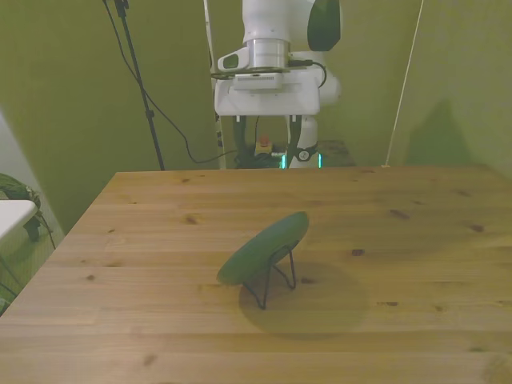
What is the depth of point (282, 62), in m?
0.538
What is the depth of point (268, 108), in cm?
56.7
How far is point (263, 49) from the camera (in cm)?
52.5
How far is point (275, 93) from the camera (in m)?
0.559
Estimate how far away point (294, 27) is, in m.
0.584
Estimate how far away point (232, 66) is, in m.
0.556
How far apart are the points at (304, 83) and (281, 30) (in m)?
0.096
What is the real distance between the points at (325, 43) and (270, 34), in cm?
13.0
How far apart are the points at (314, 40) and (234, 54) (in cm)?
16.0
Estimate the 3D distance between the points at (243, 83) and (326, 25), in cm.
18.5
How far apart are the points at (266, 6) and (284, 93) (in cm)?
14.1
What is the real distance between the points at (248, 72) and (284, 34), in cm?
8.8
